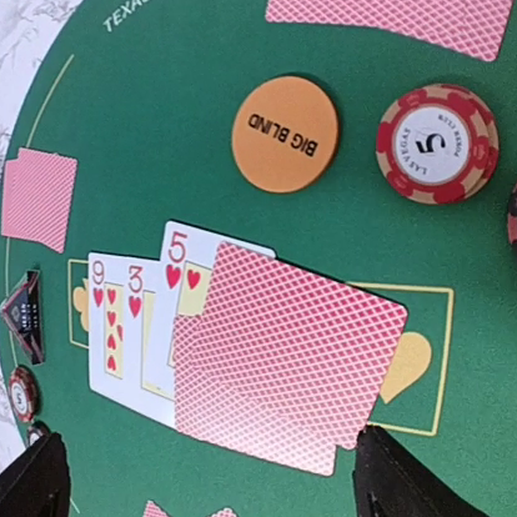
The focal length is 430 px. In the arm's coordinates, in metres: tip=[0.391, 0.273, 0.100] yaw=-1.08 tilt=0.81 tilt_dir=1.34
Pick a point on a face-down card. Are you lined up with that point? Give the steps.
Face-down card: at (289, 356)
Spot straight below the gripper: (341, 378)
Error right in the image ~ -0.024 m
Error up in the image ~ 0.007 m
Image right, in the arm's axes = (cos(yaw), sin(yaw)) = (cos(-1.08), sin(-1.08)) = (0.471, -0.882)
Image up, in the arm's axes = (-sin(yaw), cos(yaw)) = (0.882, 0.471)
Move = error right * image right + error up * image up = -0.024 * (0.471, -0.882) + 0.007 * (0.882, 0.471) = (-0.005, 0.024) m
Goal = tip + move = (0.391, 0.273) + (-0.005, 0.024) = (0.386, 0.297) m
Length of the move = sqrt((-0.005)**2 + 0.024**2) = 0.025 m
Lined up (within 0.02 m)? 0.025 >= 0.02, so no
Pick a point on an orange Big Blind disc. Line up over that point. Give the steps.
Orange Big Blind disc: at (284, 134)
Spot straight below the gripper: (341, 378)
Error right in the image ~ -0.021 m
Error up in the image ~ 0.099 m
Image right, in the arm's axes = (cos(yaw), sin(yaw)) = (cos(-1.08), sin(-1.08)) = (0.471, -0.882)
Image up, in the arm's axes = (-sin(yaw), cos(yaw)) = (0.882, 0.471)
Move = error right * image right + error up * image up = -0.021 * (0.471, -0.882) + 0.099 * (0.882, 0.471) = (0.077, 0.065) m
Goal = tip + move = (0.391, 0.273) + (0.077, 0.065) = (0.468, 0.338) m
Length of the move = sqrt(0.077**2 + 0.065**2) = 0.101 m
Lined up to begin with (within 0.02 m)? 0.101 >= 0.02, so no
